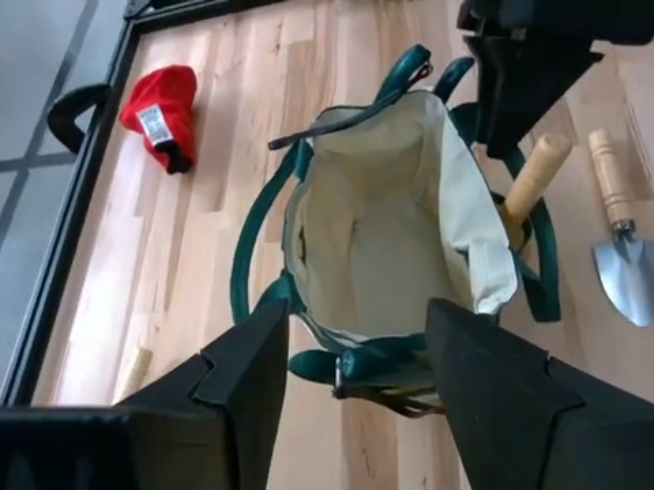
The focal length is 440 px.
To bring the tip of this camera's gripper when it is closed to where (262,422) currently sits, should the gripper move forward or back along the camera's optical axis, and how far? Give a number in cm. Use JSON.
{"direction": "back", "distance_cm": 3.2}

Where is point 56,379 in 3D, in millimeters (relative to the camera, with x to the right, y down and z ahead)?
(-272, 135, 433)

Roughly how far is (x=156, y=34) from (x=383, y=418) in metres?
0.629

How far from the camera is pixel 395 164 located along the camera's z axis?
35.6 cm

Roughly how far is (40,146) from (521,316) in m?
2.313

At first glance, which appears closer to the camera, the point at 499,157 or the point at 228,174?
the point at 499,157

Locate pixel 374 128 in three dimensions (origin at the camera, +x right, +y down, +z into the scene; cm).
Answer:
(3.4, -8.5, 32.4)

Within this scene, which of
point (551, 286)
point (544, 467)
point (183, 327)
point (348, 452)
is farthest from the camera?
point (183, 327)

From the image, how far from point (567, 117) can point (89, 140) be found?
56.1 centimetres

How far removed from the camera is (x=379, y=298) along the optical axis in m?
0.383

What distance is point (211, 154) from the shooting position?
1.707 ft

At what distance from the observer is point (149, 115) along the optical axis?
0.451m

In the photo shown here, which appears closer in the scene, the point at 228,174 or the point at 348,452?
the point at 348,452

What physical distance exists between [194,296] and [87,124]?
1.092ft

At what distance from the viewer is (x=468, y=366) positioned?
8.2 centimetres

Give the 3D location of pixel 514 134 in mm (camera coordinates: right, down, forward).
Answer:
(117, -70, 278)

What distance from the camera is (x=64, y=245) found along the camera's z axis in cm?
49.5

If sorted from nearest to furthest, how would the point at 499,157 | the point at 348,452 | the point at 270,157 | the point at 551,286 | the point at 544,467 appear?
the point at 544,467, the point at 551,286, the point at 499,157, the point at 348,452, the point at 270,157

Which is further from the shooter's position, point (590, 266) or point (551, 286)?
point (590, 266)

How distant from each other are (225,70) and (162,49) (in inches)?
5.06

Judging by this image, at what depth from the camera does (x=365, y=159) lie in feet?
1.137

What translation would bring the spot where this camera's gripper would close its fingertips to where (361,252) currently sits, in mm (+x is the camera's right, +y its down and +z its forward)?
(23, -13, 287)

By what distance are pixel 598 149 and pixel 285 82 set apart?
35.0 cm

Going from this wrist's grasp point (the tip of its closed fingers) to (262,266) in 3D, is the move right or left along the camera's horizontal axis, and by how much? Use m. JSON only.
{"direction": "left", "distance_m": 0.072}

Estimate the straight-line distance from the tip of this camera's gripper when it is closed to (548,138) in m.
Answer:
0.178

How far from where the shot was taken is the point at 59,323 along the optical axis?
46.3 centimetres

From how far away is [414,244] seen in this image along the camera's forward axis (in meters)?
0.394
